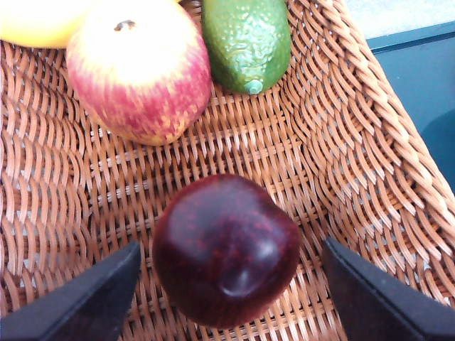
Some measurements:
side offset the red-yellow fruit at (138,71) = 1.7 inches left.
the plum at (226,250) distance from fingertips = 0.3 inches.
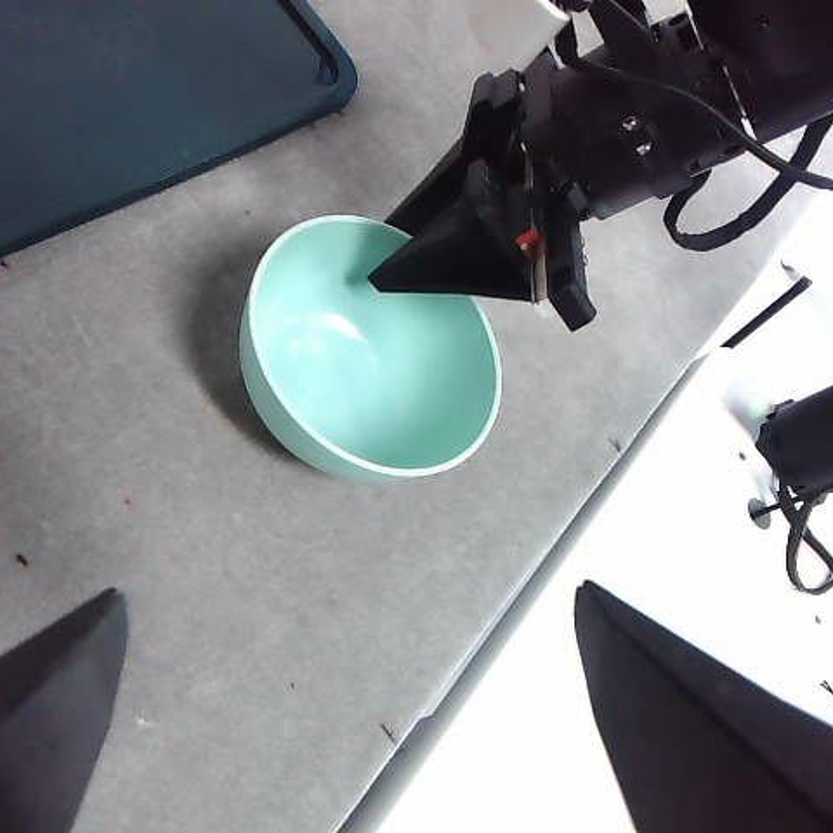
side offset the dark blue tray at (82,96) = 5.0 inches left.
